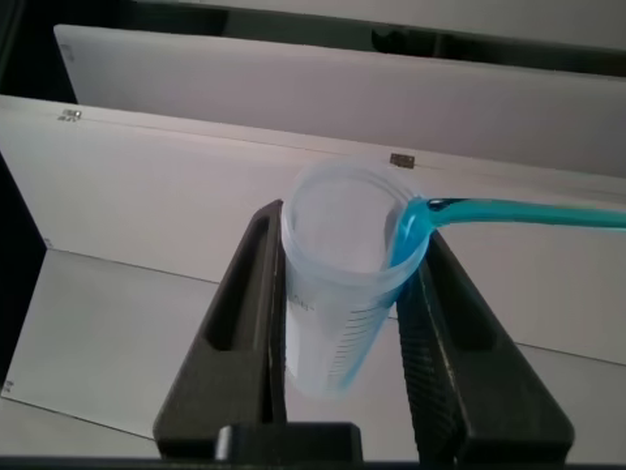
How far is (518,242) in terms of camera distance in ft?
2.614

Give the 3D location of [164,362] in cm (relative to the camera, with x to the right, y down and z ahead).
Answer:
(-37.4, 32.1, 104.8)

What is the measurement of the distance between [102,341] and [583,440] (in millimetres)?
1139

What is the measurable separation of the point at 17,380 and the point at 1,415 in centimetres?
9.1

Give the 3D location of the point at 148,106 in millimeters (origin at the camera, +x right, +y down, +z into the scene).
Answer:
(-412, -321, 1031)

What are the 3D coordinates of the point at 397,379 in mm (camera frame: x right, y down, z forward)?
(187, 323, 952)

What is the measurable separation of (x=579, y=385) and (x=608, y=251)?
0.328m

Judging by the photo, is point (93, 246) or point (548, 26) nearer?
point (93, 246)

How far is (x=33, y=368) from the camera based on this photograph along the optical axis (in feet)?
3.549

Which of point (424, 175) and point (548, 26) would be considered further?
point (548, 26)

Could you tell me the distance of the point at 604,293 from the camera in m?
0.826

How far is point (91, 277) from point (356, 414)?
77.4cm

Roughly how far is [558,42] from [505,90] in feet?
1.651

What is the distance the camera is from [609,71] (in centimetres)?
125.7

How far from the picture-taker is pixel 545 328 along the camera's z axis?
909 millimetres

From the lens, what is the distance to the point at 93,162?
885 millimetres

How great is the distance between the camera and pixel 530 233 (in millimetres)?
778

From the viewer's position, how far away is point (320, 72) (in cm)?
92.0

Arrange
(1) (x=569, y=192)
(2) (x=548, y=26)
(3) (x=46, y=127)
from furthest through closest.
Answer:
1. (2) (x=548, y=26)
2. (3) (x=46, y=127)
3. (1) (x=569, y=192)

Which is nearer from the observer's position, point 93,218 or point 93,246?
point 93,218

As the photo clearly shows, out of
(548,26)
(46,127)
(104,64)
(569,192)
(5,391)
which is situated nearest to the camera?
(569,192)

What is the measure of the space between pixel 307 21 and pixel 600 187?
932mm

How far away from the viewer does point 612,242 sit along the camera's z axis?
2.487 feet
